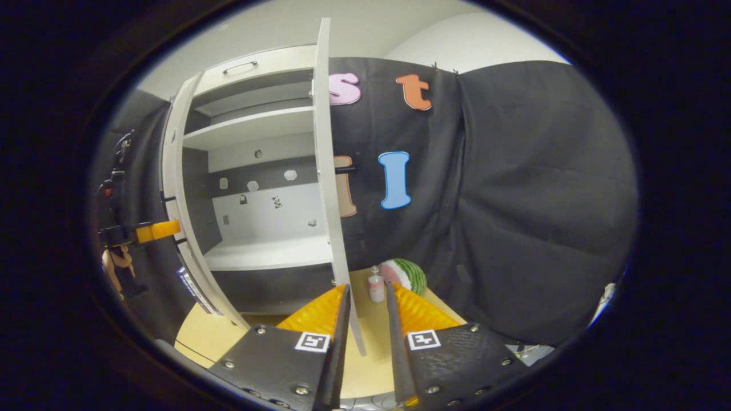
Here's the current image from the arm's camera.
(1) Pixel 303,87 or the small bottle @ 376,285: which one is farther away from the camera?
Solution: The small bottle @ 376,285.
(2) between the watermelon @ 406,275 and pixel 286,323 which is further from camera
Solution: The watermelon @ 406,275.
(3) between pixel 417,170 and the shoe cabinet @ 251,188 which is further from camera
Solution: Pixel 417,170.
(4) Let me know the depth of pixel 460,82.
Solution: Around 58.1 centimetres.
